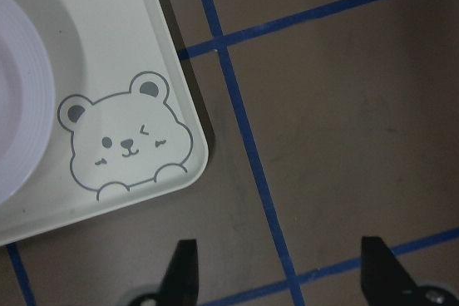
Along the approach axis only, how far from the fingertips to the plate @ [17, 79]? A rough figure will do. Roughly 20 centimetres ahead of the tips.
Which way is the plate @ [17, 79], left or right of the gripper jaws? My answer: left.
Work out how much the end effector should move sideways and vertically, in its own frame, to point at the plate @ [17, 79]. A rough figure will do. Shift 22 centimetres to the left and 7 centimetres up.
